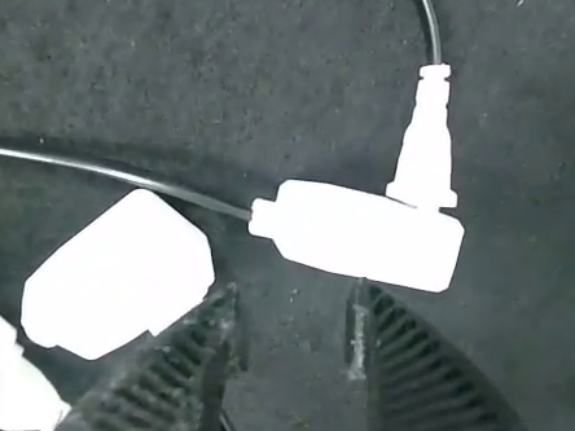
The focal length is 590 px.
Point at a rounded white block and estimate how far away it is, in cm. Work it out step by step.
Pixel: (117, 268)
Endpoints: (40, 345), (193, 224)
Size in pixels = √((193 − 40)² + (345 − 224)²) = 195 px
Real size ≈ 5.8 cm
Distance = focal length × real size ÷ size in pixels = 590 × 5.8 ÷ 195 = 17.5 cm
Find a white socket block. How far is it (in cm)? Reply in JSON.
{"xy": [363, 236], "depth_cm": 16.0}
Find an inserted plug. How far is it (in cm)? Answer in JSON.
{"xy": [428, 145], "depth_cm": 16.4}
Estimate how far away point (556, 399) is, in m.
0.209
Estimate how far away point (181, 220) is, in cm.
16.9
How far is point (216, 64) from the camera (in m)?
0.164
